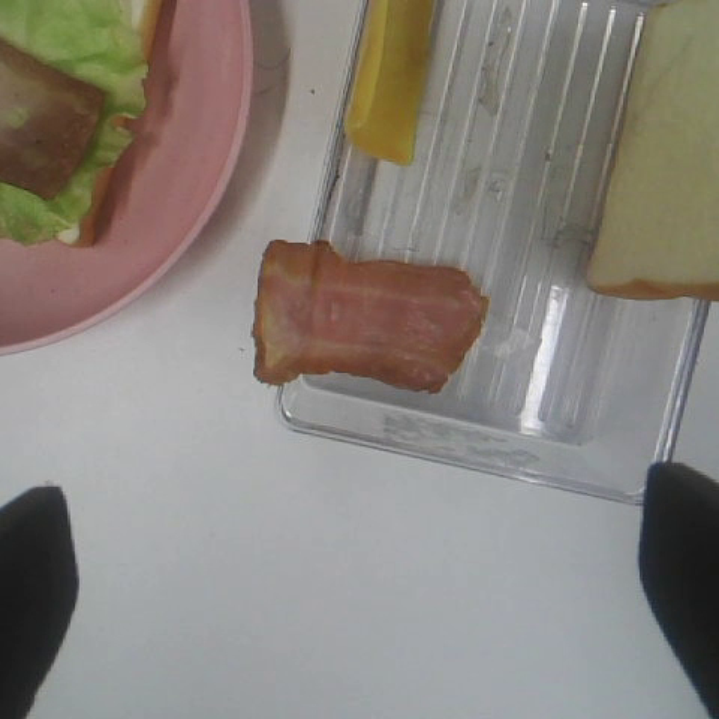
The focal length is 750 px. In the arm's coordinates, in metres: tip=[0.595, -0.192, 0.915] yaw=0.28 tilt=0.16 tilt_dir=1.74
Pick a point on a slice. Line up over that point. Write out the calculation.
Slice: at (715, 213)
Going straight down, the gripper lands at: (330, 334)
Offset right in the image ≈ 0.107 m
Offset up in the image ≈ 0.047 m
Image right, in the arm's axes = (cos(yaw), sin(yaw)) = (cos(0.28), sin(0.28)) = (0.961, 0.276)
Image up, in the arm's axes = (-sin(yaw), cos(yaw)) = (-0.276, 0.961)
Move = offset right × image right + offset up × image up = 0.107 × (0.961, 0.276) + 0.047 × (-0.276, 0.961) = (0.090, 0.075) m
New position = tip + move = (0.595, -0.192) + (0.090, 0.075) = (0.685, -0.117) m
Length of the move = √(0.090² + 0.075²) = 0.117 m
Lined up before the move (within 0.02 m)? 0.117 ≥ 0.02, so no
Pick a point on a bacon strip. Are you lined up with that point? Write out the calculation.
Bacon strip: at (396, 322)
Going straight down, the gripper lands at: (330, 334)
Offset right in the image ≈ 0.025 m
Offset up in the image ≈ 0.003 m
Image right, in the arm's axes = (cos(yaw), sin(yaw)) = (cos(0.28), sin(0.28)) = (0.961, 0.276)
Image up, in the arm's axes = (-sin(yaw), cos(yaw)) = (-0.276, 0.961)
Move = offset right × image right + offset up × image up = 0.025 × (0.961, 0.276) + 0.003 × (-0.276, 0.961) = (0.023, 0.010) m
New position = tip + move = (0.595, -0.192) + (0.023, 0.010) = (0.618, -0.182) m
Length of the move = √(0.023² + 0.010²) = 0.025 m
Lined up (within 0.02 m)? 0.025 ≥ 0.02, so no
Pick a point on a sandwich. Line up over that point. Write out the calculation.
Sandwich: at (6, 104)
Going straight down, the gripper lands at: (330, 334)
Offset right in the image ≈ -0.110 m
Offset up in the image ≈ 0.077 m
Image right, in the arm's axes = (cos(yaw), sin(yaw)) = (cos(0.28), sin(0.28)) = (0.961, 0.276)
Image up, in the arm's axes = (-sin(yaw), cos(yaw)) = (-0.276, 0.961)
Move = offset right × image right + offset up × image up = -0.110 × (0.961, 0.276) + 0.077 × (-0.276, 0.961) = (-0.127, 0.044) m
New position = tip + move = (0.595, -0.192) + (-0.127, 0.044) = (0.468, -0.148) m
Length of the move = √((-0.127)² + 0.044²) = 0.134 m
Lined up before the move (within 0.02 m)? 0.134 ≥ 0.02, so no
